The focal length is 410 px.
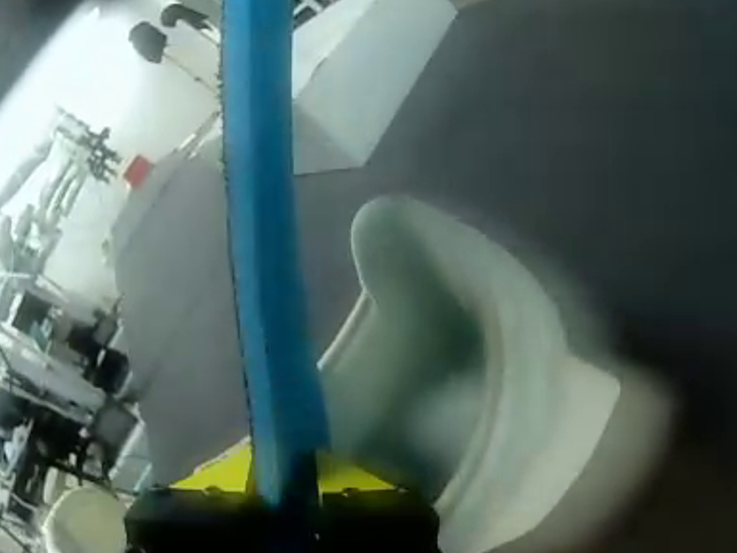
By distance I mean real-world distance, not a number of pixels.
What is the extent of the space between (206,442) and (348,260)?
0.208 metres

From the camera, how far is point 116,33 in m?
3.351

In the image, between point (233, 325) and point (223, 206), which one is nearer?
point (233, 325)

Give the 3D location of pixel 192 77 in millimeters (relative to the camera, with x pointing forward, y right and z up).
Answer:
(4007, -1928, 2369)

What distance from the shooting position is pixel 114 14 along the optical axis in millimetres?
3281

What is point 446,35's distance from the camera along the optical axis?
1.438 ft

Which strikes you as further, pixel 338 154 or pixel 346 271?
pixel 338 154

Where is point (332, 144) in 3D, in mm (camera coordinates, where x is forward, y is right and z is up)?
(389, -32, 131)

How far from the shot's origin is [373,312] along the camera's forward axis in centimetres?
13.4

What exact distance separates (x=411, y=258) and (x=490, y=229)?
144 millimetres

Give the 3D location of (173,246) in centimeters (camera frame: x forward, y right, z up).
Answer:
(80.3, -41.7, 6.9)

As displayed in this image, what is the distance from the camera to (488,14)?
15.62 inches

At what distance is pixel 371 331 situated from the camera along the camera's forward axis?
0.137m

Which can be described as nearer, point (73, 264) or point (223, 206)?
point (223, 206)

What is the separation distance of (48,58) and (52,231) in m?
2.277

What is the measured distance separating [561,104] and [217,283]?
1.457 ft

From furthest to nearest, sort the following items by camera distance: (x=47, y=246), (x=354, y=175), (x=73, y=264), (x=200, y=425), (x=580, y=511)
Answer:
1. (x=73, y=264)
2. (x=47, y=246)
3. (x=354, y=175)
4. (x=200, y=425)
5. (x=580, y=511)

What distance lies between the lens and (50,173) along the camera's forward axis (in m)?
1.762

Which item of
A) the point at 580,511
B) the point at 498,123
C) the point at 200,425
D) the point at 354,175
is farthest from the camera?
the point at 354,175

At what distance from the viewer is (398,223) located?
111mm

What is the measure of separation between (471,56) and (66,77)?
470.0 cm

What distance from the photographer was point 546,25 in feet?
1.018

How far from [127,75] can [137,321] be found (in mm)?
4256
